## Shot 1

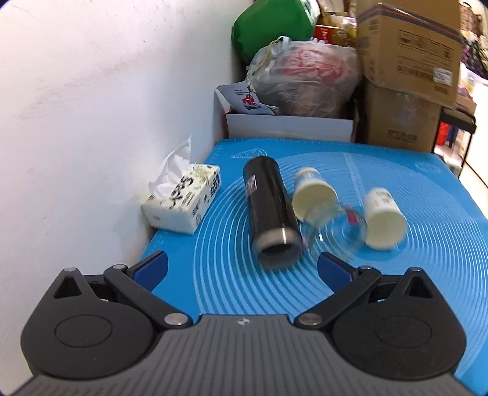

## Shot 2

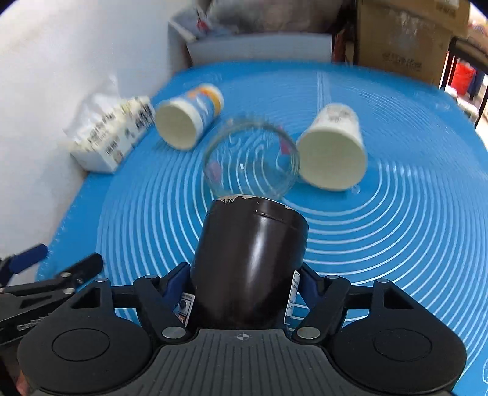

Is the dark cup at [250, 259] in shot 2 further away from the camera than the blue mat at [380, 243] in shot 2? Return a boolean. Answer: false
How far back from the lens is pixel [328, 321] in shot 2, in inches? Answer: Around 2.5in.
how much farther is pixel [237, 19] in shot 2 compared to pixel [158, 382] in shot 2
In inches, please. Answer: 14.9in behind.
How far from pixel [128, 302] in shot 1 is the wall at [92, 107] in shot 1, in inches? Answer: Looks like 10.4in.
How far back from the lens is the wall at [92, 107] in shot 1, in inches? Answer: I'd estimate 8.8in.
